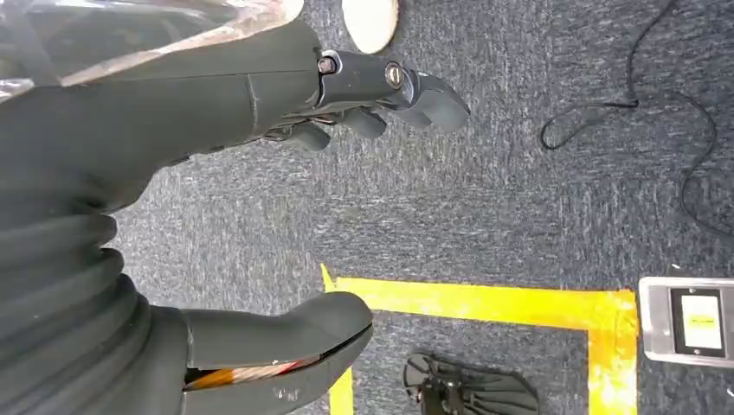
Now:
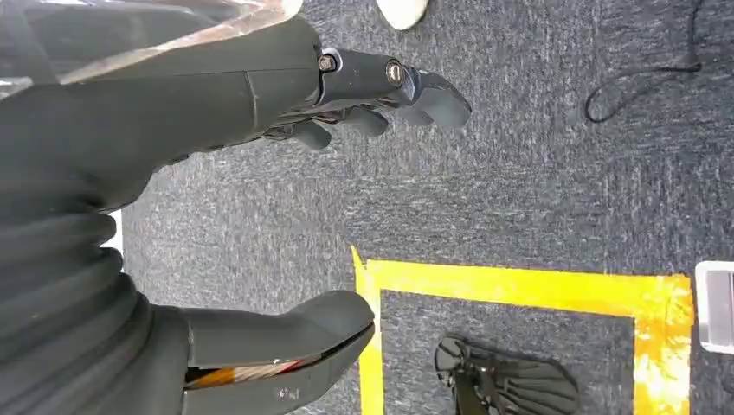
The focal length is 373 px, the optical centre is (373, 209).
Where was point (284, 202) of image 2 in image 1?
[253, 220]
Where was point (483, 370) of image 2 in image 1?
[450, 385]
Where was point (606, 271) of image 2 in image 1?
[562, 287]
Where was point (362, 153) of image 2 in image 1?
[332, 173]
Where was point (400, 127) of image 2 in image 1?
[369, 148]
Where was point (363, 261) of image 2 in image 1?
[333, 279]
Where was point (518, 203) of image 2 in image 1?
[482, 223]
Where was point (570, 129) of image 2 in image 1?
[528, 154]
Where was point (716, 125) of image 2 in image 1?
[652, 155]
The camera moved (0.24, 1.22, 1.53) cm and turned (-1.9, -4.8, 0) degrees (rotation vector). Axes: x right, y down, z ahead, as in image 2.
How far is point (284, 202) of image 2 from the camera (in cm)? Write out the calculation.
Match in image 1: (253, 220)
Lens distortion: small
Without the rotation = (253, 220) rotated by (1.9, 4.8, 0) degrees = (287, 208)
Parallax in y = 208 - 202 = 6 px, too small to triangulate
Depth by eye ~ 87.3 cm
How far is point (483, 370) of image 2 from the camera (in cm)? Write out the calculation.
Match in image 1: (450, 385)
Lens distortion: small
Without the rotation = (450, 385) rotated by (1.9, 4.8, 0) degrees = (482, 374)
Parallax in y = 374 - 370 = 4 px, too small to triangulate
Depth by eye ~ 57.9 cm
